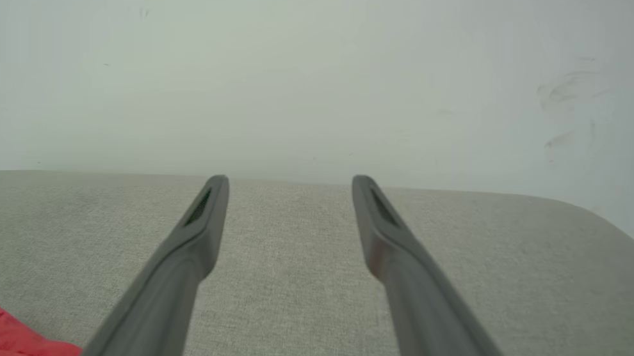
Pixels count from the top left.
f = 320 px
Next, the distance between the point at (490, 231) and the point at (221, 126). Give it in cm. From the point at (490, 231) to the point at (221, 126) it is 49.7 cm.
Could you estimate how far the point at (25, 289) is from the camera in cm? Relative to the camera, the point at (25, 289) sits at a depth of 26.2 cm.
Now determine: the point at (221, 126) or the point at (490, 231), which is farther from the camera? Comparing the point at (490, 231) and the point at (221, 126), the more distant object is the point at (221, 126).
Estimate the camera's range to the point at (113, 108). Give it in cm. The camera sees the point at (113, 108) at a depth of 62.6 cm.
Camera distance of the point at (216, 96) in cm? Looking through the camera, the point at (216, 96) is about 59.8 cm away.
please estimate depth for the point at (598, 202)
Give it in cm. The distance from the camera to the point at (598, 202) comes out to 65.4 cm.
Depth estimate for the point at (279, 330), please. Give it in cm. The image puts the point at (279, 330) at a depth of 24.6 cm.
